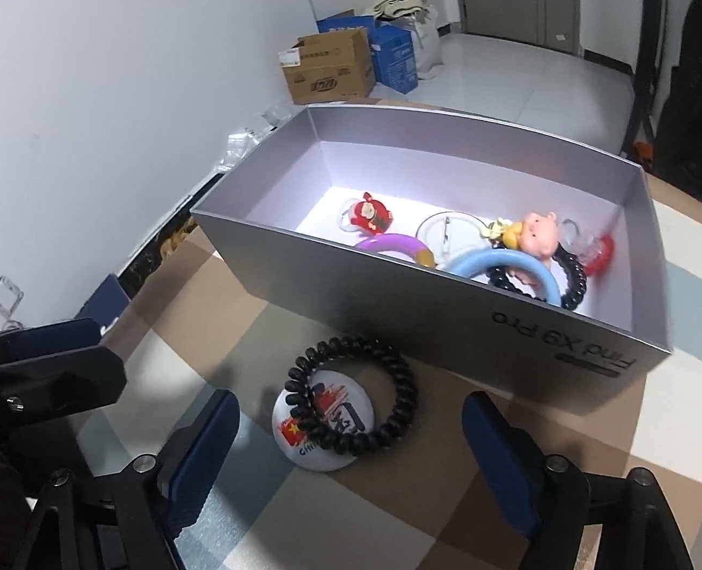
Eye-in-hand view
What's the range from the camera to the spot at 217,125?
A) 35.3 inches
B) 20.7 inches
C) 102.1 inches
D) 60.0 inches
Answer: A
What's the range from the camera to the spot at 208,362?
A) 1.6 inches
B) 2.5 inches
C) 6.2 inches
D) 4.0 inches
Answer: C
What's the range from the camera to the spot at 417,543?
A) 7.0 inches
B) 3.6 inches
C) 1.9 inches
D) 1.0 inches
Answer: B
What's the range from the camera to the spot at 183,293?
A) 3.9 inches
B) 2.1 inches
C) 14.1 inches
D) 7.4 inches
Answer: D
What's the range from the camera to the spot at 565,152?
A) 2.4 inches
B) 0.7 inches
C) 4.7 inches
D) 1.3 inches
Answer: C
What's the range from the camera to the spot at 72,351?
A) 26.4 inches
B) 2.8 inches
C) 12.4 inches
D) 5.9 inches
Answer: B
